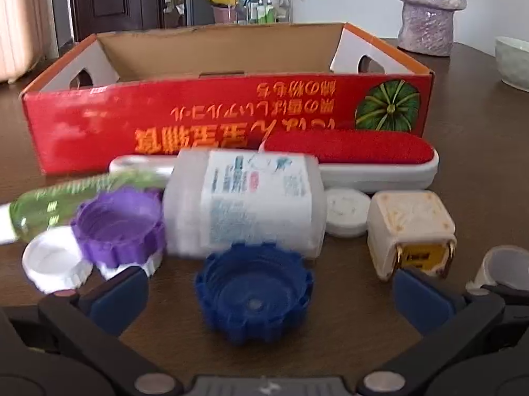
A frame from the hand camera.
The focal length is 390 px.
I need to know whether the blue cap at (255, 290) is narrow enough for fingers that open to 2.1 centimeters. Is it?
A. Yes
B. No
B

Relative position in the image: is the blue cap at (255, 290) right or left of the purple cap at (119, 225)?
A. right
B. left
A

The blue cap at (255, 290) is where the green spray bottle has to end up. Which way does it move, left or right?
A. right
B. left
A

The blue cap at (255, 290) is the goal: which vertical direction on screen gets the green spray bottle there?
A. down
B. up
A

Which direction in the image, down or up, should the blue cap at (255, 290) be moved toward the purple cap at (119, 225)?
A. down
B. up
B

